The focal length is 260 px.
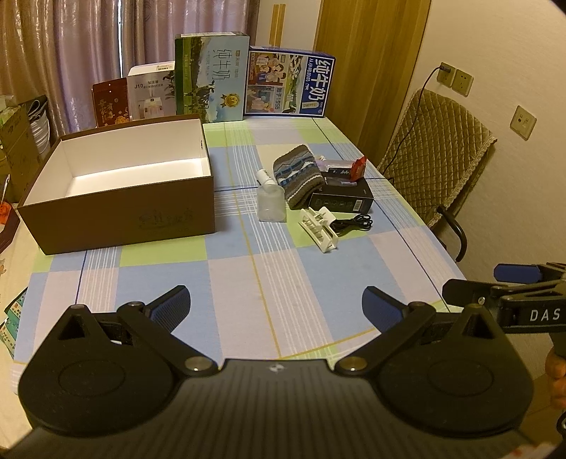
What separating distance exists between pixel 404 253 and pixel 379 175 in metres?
0.263

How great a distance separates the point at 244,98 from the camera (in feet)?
2.459

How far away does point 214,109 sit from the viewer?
714 millimetres

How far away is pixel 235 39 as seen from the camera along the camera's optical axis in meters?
0.573

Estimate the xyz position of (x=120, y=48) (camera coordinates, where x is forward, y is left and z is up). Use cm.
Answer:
(106.4, 90.8, 101.2)

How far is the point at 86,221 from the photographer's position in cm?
32.9

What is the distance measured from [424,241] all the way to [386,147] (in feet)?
2.874

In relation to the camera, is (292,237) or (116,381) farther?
(292,237)

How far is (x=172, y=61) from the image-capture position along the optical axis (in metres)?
0.620

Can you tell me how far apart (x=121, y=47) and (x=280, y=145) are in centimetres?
127.3

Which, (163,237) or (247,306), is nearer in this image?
(247,306)

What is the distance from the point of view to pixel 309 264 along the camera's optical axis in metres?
0.416

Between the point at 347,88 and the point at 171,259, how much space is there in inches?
35.65

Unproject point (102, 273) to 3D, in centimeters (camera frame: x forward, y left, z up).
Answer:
(34.4, 27.5, -8.0)

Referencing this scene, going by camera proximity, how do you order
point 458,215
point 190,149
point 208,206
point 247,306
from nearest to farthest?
point 247,306 < point 208,206 < point 190,149 < point 458,215

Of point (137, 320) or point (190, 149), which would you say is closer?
point (137, 320)

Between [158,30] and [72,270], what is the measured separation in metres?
1.451

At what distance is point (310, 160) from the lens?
52.8 centimetres

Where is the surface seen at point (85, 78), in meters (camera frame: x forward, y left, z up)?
(1.110, 1.187, 0.897)

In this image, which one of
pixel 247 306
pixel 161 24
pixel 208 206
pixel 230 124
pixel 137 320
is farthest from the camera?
pixel 161 24

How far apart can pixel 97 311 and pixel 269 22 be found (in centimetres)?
136.4

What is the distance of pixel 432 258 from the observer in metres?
0.451

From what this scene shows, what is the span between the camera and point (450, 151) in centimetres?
79.3
